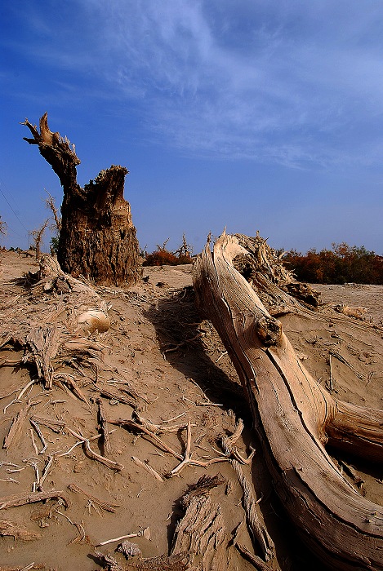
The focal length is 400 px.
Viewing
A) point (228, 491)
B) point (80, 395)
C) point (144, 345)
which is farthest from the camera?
point (144, 345)

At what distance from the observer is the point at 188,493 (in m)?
2.49

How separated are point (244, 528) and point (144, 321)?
275 cm

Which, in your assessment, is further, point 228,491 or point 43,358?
point 43,358

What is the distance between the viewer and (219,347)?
15.3 feet

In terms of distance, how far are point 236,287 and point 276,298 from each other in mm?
1223

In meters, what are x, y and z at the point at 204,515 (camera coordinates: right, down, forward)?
(0.08, 1.36, 2.34)

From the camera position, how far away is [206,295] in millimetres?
4605

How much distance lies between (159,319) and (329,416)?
7.86 ft

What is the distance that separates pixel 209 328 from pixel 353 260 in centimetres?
1042

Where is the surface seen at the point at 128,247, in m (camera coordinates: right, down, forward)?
(-0.96, -0.58, 6.09)

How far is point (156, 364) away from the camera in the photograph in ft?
13.0

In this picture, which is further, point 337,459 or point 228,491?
point 337,459

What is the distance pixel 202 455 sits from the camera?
2.85 meters

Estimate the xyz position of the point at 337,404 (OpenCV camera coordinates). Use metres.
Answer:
(1.22, 0.99, 3.33)

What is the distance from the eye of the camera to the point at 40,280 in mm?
4898

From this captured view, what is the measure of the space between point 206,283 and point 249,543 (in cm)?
284

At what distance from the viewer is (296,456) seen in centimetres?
261

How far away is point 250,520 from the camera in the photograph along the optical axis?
7.88 ft

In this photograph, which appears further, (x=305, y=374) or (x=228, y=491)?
(x=305, y=374)

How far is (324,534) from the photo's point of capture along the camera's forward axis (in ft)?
7.14

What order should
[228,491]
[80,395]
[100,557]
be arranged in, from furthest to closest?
1. [80,395]
2. [228,491]
3. [100,557]

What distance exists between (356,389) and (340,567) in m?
2.26
